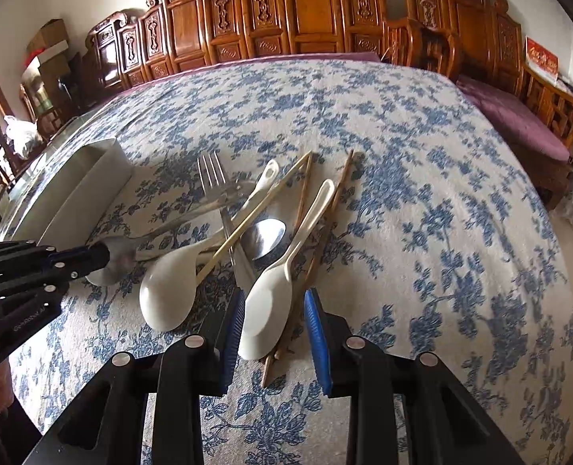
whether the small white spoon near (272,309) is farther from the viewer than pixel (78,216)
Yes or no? no
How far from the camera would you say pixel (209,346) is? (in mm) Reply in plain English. The depth is 76 mm.
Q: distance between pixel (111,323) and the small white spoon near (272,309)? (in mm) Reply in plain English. approx 140 mm
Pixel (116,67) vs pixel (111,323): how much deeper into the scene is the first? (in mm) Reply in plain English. Just about 958 mm.
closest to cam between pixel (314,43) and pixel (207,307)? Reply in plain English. It looks like pixel (207,307) is nearer.
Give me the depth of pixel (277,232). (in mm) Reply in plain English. Its depth is about 187 mm.
